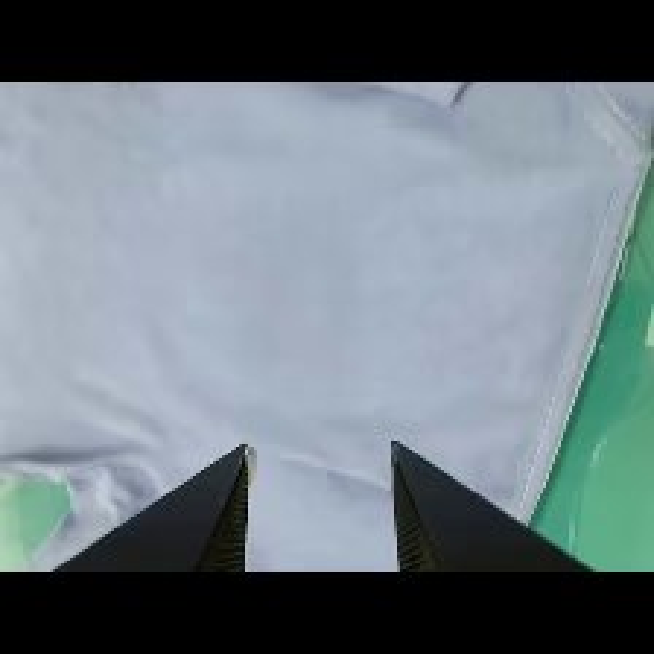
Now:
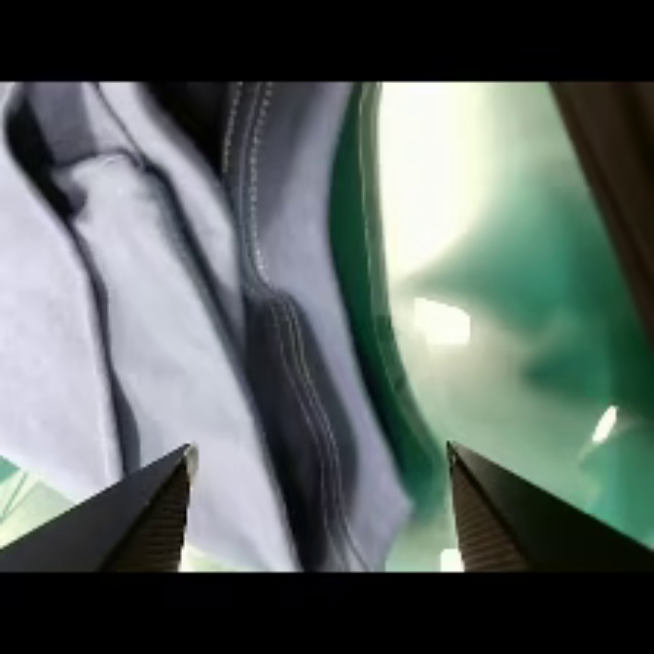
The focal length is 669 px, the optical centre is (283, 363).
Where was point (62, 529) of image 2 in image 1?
on the gripper
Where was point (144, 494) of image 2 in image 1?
on the gripper
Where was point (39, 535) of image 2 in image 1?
on the gripper
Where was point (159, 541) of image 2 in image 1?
on the gripper
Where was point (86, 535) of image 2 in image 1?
on the gripper
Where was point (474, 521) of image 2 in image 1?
on the gripper
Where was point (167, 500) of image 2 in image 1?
on the gripper
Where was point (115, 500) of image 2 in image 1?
on the gripper
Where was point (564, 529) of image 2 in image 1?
on the gripper
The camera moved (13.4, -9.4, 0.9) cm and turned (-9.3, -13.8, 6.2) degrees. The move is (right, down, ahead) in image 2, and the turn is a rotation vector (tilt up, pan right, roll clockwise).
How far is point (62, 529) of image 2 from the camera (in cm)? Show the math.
Match in image 1: it moves with the camera, so can't triangulate
Estimated depth: about 11.9 cm
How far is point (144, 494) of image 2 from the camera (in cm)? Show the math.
Match in image 1: it moves with the camera, so can't triangulate
Estimated depth: about 13.6 cm
